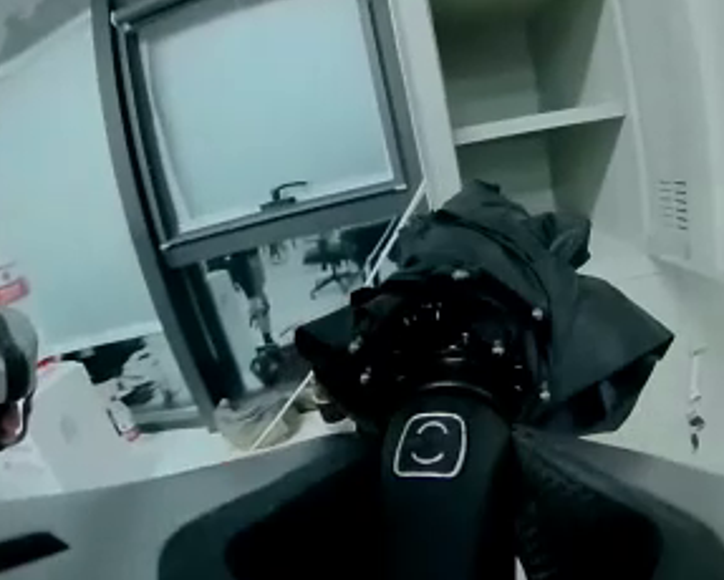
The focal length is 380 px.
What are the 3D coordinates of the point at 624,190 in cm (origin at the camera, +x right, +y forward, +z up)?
(39.3, 47.4, 14.9)

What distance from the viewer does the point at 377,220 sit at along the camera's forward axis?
3.861ft

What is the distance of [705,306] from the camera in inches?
16.75

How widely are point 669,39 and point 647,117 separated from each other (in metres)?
0.11

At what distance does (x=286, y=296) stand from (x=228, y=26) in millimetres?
937

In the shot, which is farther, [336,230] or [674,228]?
[336,230]

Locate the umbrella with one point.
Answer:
[490,298]

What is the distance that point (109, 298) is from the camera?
1.44 m

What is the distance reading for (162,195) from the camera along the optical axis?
128.4cm

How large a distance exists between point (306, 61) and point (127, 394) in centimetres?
151.1

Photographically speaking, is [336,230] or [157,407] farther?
[157,407]

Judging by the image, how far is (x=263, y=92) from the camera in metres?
1.16

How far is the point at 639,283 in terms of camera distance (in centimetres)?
43.2

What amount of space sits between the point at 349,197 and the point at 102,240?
3.192ft

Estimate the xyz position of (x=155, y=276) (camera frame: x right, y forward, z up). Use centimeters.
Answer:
(-71.0, 128.6, 3.8)

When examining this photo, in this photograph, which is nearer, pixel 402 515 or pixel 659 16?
pixel 402 515

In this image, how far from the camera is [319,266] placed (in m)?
1.31

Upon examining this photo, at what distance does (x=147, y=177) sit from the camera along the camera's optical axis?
4.048 feet
